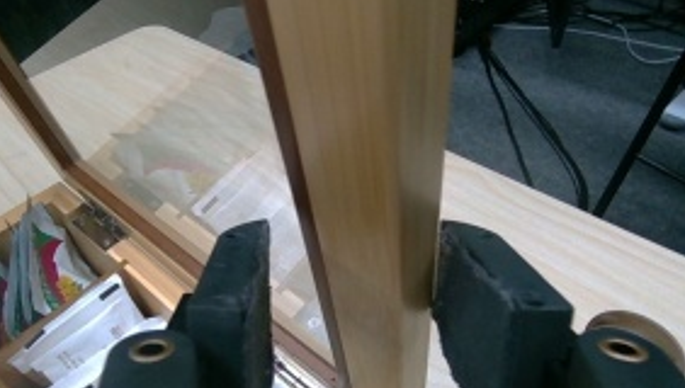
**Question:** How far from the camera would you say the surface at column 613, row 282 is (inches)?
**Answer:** 12.8 inches.

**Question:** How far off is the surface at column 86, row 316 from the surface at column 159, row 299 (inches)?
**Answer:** 1.3 inches.

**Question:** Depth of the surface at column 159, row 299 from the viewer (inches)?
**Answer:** 8.8 inches.

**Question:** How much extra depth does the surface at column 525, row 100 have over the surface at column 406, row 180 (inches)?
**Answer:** 58.2 inches.

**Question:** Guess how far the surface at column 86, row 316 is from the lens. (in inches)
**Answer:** 8.8 inches.

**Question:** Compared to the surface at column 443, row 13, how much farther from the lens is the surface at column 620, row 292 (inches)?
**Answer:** 10.1 inches.

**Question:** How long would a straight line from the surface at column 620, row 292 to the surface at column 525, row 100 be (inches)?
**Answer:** 52.0 inches.

